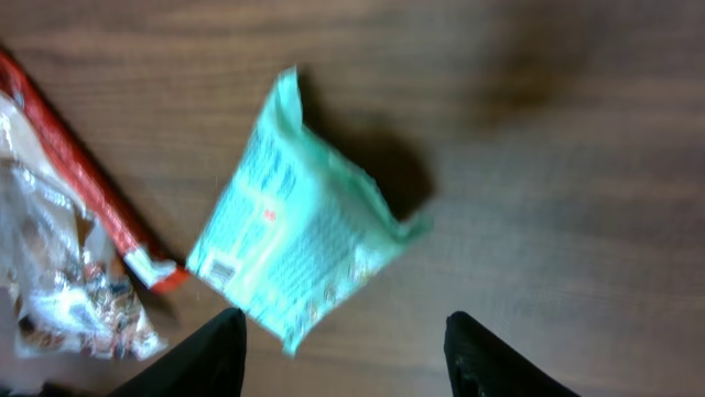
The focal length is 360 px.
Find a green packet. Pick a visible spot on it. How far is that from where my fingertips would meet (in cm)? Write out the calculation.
Where the fingertips would meet: at (348, 328), depth ≈ 9.5 cm
Green packet: at (304, 233), depth ≈ 13.8 cm
Ahead = object depth - fingertip depth = 13.8 - 9.5 = 4.3 cm
Right of the fingertips ≈ -1.7 cm
Down from the fingertips ≈ -2.1 cm
Distance = √(ahead² + right² + down²) = √(4.3² + (-1.7)² + (-2.1)²) = 5.1 cm
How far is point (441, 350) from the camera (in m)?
0.179
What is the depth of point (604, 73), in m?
0.102
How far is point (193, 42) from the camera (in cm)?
14.2
